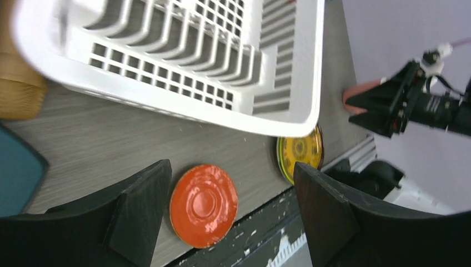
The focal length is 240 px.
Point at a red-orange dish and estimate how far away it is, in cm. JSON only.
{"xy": [205, 199], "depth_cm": 36.1}
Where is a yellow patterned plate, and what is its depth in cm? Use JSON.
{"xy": [296, 149], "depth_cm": 51.0}
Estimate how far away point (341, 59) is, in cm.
70.3
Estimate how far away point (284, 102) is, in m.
0.362
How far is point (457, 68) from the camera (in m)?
0.600
